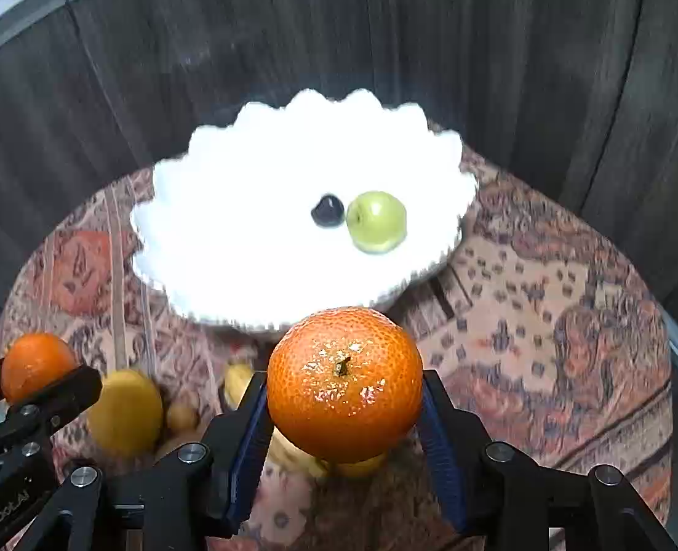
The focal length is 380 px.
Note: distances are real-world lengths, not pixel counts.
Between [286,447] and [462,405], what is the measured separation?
0.116 metres

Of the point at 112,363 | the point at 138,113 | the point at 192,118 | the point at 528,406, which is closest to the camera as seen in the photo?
the point at 528,406

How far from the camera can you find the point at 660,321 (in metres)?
0.236

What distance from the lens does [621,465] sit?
0.590 ft

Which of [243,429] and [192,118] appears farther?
[192,118]

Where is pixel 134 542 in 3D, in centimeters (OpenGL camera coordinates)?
(-14.3, -18.5, -18.7)

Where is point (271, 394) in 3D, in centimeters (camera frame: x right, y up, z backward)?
(-1.9, -3.3, -10.0)

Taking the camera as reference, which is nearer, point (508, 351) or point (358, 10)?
point (508, 351)

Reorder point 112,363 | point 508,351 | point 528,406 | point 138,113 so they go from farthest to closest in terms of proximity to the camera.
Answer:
point 138,113 > point 112,363 > point 508,351 > point 528,406

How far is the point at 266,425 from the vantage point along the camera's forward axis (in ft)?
0.324

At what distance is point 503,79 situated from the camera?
37.1 cm

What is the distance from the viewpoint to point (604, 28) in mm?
217

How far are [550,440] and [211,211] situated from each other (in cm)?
34.7

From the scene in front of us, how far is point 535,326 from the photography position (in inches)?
10.03

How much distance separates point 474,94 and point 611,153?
0.675 ft

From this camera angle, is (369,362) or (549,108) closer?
(369,362)

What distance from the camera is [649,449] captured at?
180 millimetres

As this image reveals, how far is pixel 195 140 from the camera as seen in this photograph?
356 mm

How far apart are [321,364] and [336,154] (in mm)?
321

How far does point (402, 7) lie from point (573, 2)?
0.308 metres

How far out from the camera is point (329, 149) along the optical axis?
1.255 ft

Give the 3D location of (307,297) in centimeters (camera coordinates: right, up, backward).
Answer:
(-2.5, -1.7, -29.5)

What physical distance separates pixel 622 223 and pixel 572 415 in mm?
223
